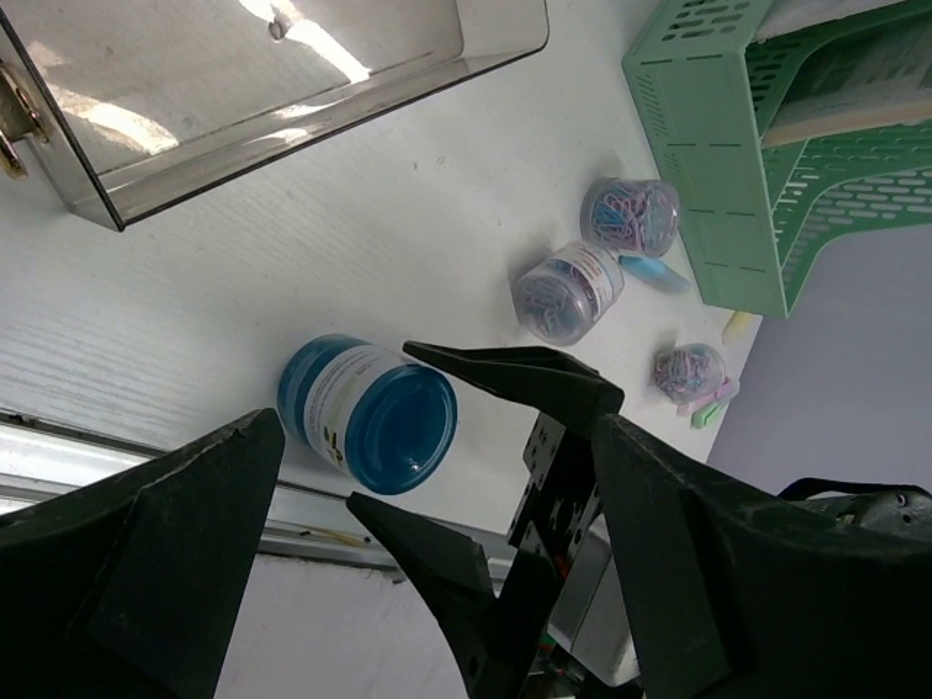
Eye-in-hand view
To push the white booklet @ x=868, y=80 aside, should the gripper travel along the left or right part of the frame?
A: left
B: right
=> B
Suppose a sheet of paper hides the photo's left half. Would most of the white booklet be hidden?
A: no
B: yes
=> A
Suppose a depth-based mist overlay is applied to the picture. Which of the white booklet or the blue jar would be hidden less by the mist?
A: the blue jar
B: the white booklet
=> A
If the camera's far clipping plane were pulled steadily inward, which of the blue jar or the white booklet would get clipped first?
A: the blue jar
B: the white booklet
=> B
